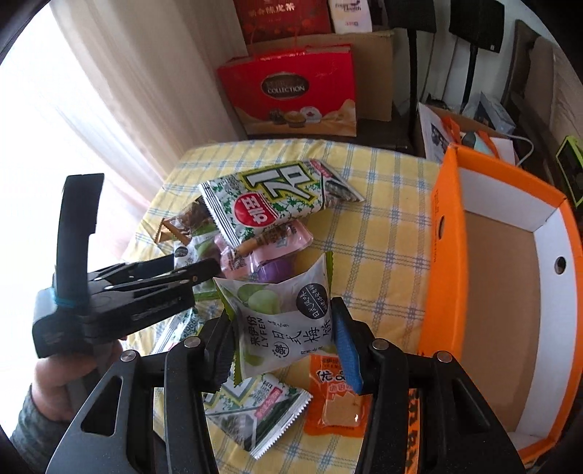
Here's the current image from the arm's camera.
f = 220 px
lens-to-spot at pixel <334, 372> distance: 15 cm
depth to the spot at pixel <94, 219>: 10 cm
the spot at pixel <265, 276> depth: 18 cm
